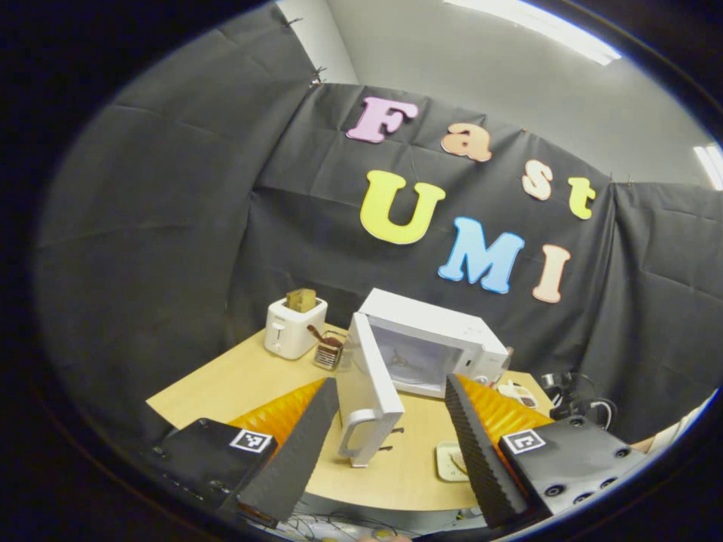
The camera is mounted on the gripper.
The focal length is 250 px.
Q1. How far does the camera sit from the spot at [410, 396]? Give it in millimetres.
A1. 625 mm or so.

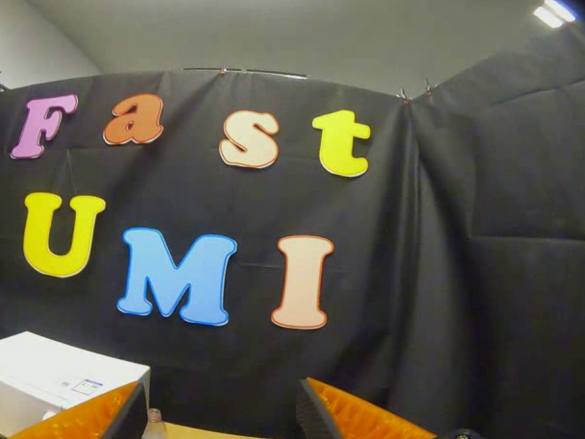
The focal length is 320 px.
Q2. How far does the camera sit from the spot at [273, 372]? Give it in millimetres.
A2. 781 mm or so.

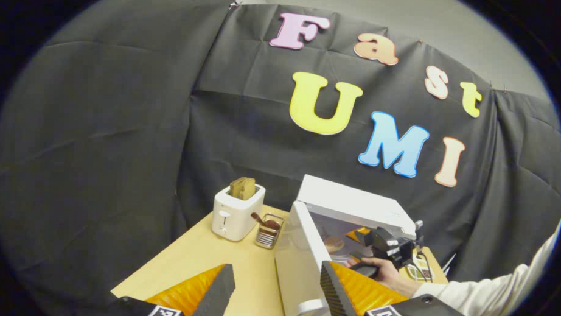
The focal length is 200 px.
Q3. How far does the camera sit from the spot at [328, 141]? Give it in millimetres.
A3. 950 mm or so.

